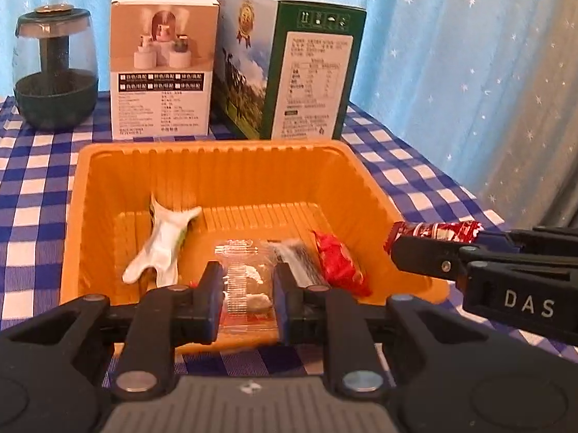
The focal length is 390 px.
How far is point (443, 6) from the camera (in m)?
0.73
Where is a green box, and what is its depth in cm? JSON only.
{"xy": [287, 51], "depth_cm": 42.0}
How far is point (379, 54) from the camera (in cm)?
81.9
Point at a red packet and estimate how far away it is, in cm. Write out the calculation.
Position in the image: (339, 268)
Edges: (323, 275), (351, 256)
Apparent size = sqrt((351 - 323)^2 + (275 - 256)^2) = 34 px
Real size: about 2.8 cm
Depth = focal length * real size / apparent size = 390 * 2.8 / 34 = 32.1 cm
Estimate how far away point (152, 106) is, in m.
0.49
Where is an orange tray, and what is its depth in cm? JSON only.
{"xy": [253, 189], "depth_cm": 39.8}
